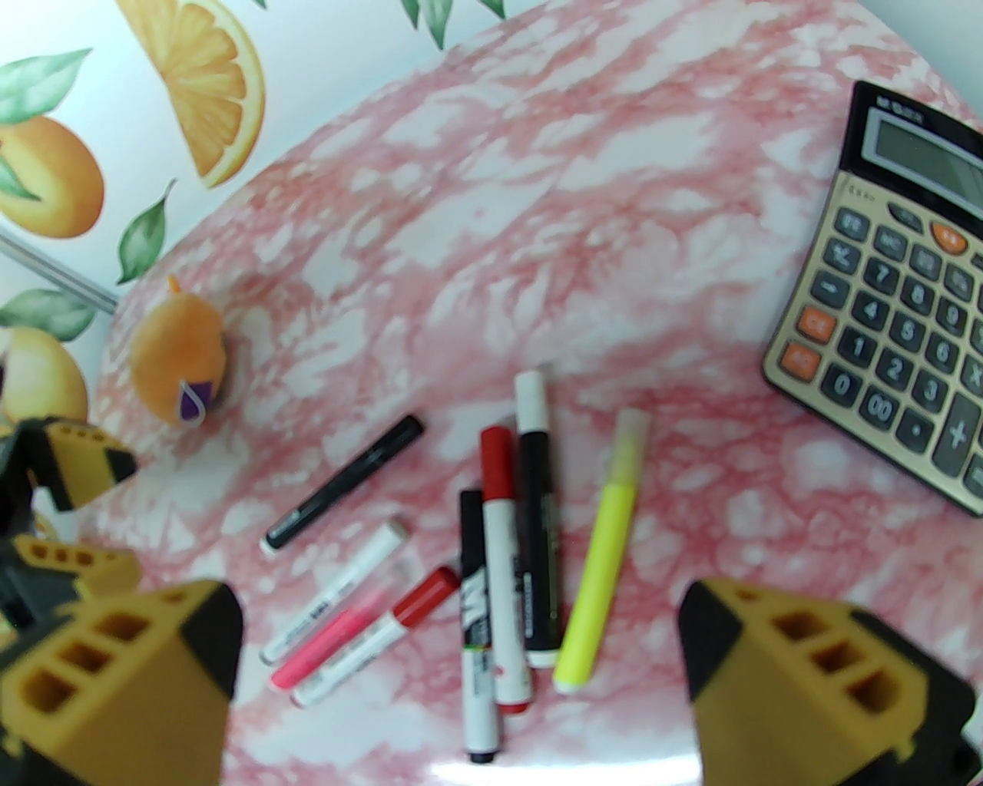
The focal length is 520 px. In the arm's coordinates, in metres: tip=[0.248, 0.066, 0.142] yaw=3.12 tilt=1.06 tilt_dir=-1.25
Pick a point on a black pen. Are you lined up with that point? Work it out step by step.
Black pen: at (408, 430)
Spot straight below the gripper: (633, 611)
Error right in the image: about -0.113 m
Error up in the image: about 0.106 m
Image right, in the arm's axes = (cos(yaw), sin(yaw)) = (cos(3.12), sin(3.12)) = (-1.000, 0.022)
Image up, in the arm's axes = (-sin(yaw), cos(yaw)) = (-0.022, -1.000)
Move = error right * image right + error up * image up = -0.113 * (-1.000, 0.022) + 0.106 * (-0.022, -1.000) = (0.111, -0.108) m
New position = tip + move = (0.248, 0.066) + (0.111, -0.108) = (0.359, -0.042) m
Distance to move = sqrt(0.111^2 + (-0.108)^2) = 0.155 m
Lined up (within 0.02 m)? 0.155 >= 0.02, so no
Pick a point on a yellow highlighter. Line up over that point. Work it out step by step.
Yellow highlighter: at (612, 525)
Spot straight below the gripper: (633, 611)
Error right in the image: about -0.004 m
Error up in the image: about 0.039 m
Image right, in the arm's axes = (cos(yaw), sin(yaw)) = (cos(3.12), sin(3.12)) = (-1.000, 0.022)
Image up, in the arm's axes = (-sin(yaw), cos(yaw)) = (-0.022, -1.000)
Move = error right * image right + error up * image up = -0.004 * (-1.000, 0.022) + 0.039 * (-0.022, -1.000) = (0.003, -0.039) m
New position = tip + move = (0.248, 0.066) + (0.003, -0.039) = (0.251, 0.027) m
Distance to move = sqrt(0.003^2 + (-0.039)^2) = 0.039 m
Lined up to begin with (within 0.02 m)? 0.039 >= 0.02, so no
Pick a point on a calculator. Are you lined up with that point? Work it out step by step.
Calculator: at (875, 342)
Spot straight below the gripper: (633, 611)
Error right in the image: about 0.131 m
Error up in the image: about 0.086 m
Image right, in the arm's axes = (cos(yaw), sin(yaw)) = (cos(3.12), sin(3.12)) = (-1.000, 0.022)
Image up, in the arm's axes = (-sin(yaw), cos(yaw)) = (-0.022, -1.000)
Move = error right * image right + error up * image up = 0.131 * (-1.000, 0.022) + 0.086 * (-0.022, -1.000) = (-0.133, -0.083) m
New position = tip + move = (0.248, 0.066) + (-0.133, -0.083) = (0.115, -0.017) m
Distance to move = sqrt((-0.133)^2 + (-0.083)^2) = 0.157 m
Lined up (within 0.02 m)? 0.157 >= 0.02, so no
